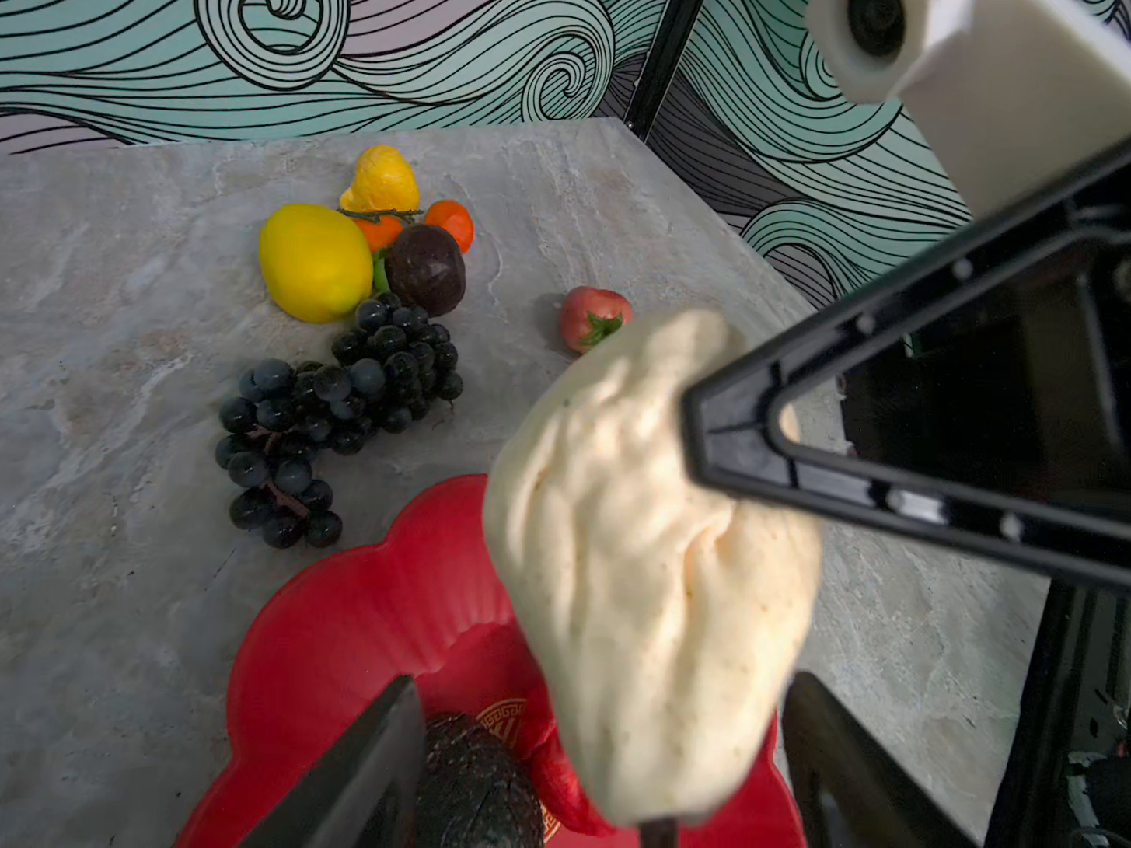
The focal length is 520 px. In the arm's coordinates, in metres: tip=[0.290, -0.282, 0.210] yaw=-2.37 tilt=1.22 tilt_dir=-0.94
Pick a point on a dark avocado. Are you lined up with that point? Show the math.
Dark avocado: pixel (476, 794)
Where the gripper would land if lowered vertically: (604, 686)
Offset right in the image ~ 0.002 m
Offset up in the image ~ -0.001 m
Image right, in the arm's axes = (cos(yaw), sin(yaw)) = (cos(-2.37), sin(-2.37)) = (-0.717, -0.697)
Image up, in the arm's axes = (-sin(yaw), cos(yaw)) = (0.697, -0.717)
Move = offset right * image right + offset up * image up = 0.002 * (-0.717, -0.697) + (-0.001) * (0.697, -0.717) = (-0.002, -0.001) m
Target = tip + move = (0.290, -0.282) + (-0.002, -0.001) = (0.288, -0.283) m
Distance to move = sqrt((-0.002)**2 + (-0.001)**2) = 0.002 m
Lined up (within 0.02 m)? 0.002 < 0.02, so yes
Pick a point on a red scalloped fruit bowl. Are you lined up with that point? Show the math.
Red scalloped fruit bowl: pixel (403, 606)
Where the gripper would land if lowered vertically: (604, 686)
Offset right in the image ~ -0.041 m
Offset up in the image ~ 0.072 m
Image right, in the arm's axes = (cos(yaw), sin(yaw)) = (cos(-2.37), sin(-2.37)) = (-0.717, -0.697)
Image up, in the arm's axes = (-sin(yaw), cos(yaw)) = (0.697, -0.717)
Move = offset right * image right + offset up * image up = -0.041 * (-0.717, -0.697) + 0.072 * (0.697, -0.717) = (0.080, -0.023) m
Target = tip + move = (0.290, -0.282) + (0.080, -0.023) = (0.370, -0.305) m
Distance to move = sqrt(0.080**2 + (-0.023)**2) = 0.083 m
Lined up (within 0.02 m)? 0.083 >= 0.02, so no
